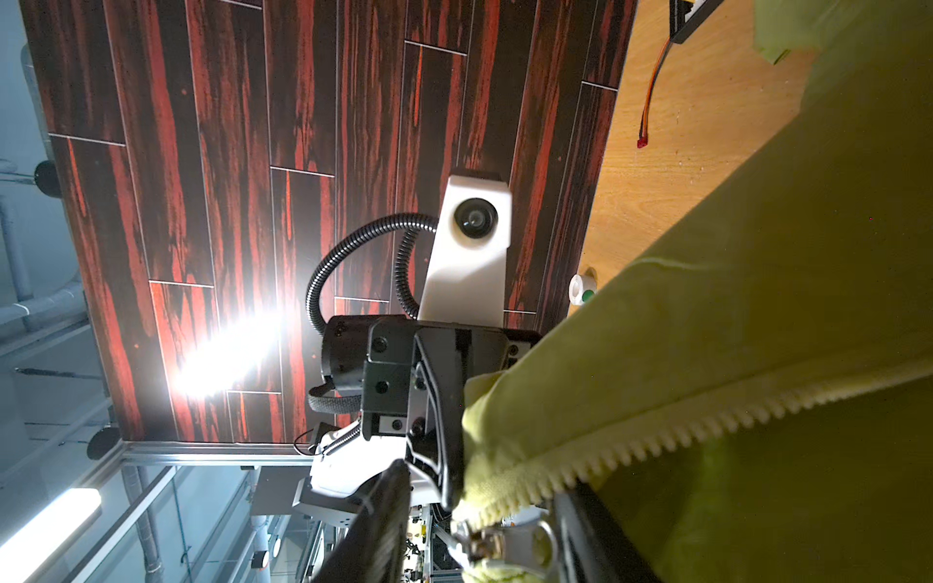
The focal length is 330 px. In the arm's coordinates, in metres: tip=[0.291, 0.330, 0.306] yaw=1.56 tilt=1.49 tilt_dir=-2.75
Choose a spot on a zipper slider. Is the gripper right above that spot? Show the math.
Zipper slider: pixel (504, 545)
Going straight down, the gripper lands at: (471, 474)
Gap right in the picture ≈ -0.008 m (as if seen from straight overhead; perspective puts the point's pixel right of the landing spot)
Gap up in the picture ≈ -0.015 m
Picture right, in the arm's axes = (cos(yaw), sin(yaw)) = (cos(1.56), sin(1.56)) = (0.011, 1.000)
Picture up, in the arm's axes = (-sin(yaw), cos(yaw)) = (-1.000, 0.011)
Move = gap right · picture right + gap up · picture up = -0.008 · (0.011, 1.000) + (-0.015) · (-1.000, 0.011) = (0.015, -0.008) m
Goal = tip + move = (0.291, 0.330) + (0.015, -0.008) = (0.306, 0.322) m
Distance to move = √(0.015² + (-0.008)²) = 0.017 m
Lined up (within 0.02 m)? 0.017 < 0.02, so yes
